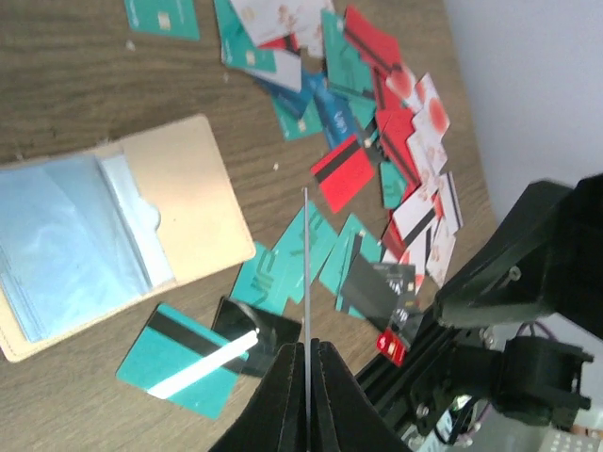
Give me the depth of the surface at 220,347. The camera is 284 mm from the surface at 220,347.
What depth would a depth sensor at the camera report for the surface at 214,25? Somewhere near 306 mm.
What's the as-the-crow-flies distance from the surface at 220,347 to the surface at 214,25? Approximately 263 mm.
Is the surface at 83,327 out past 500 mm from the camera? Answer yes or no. No
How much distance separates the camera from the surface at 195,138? About 250 mm.
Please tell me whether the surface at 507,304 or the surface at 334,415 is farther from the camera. I think the surface at 507,304.
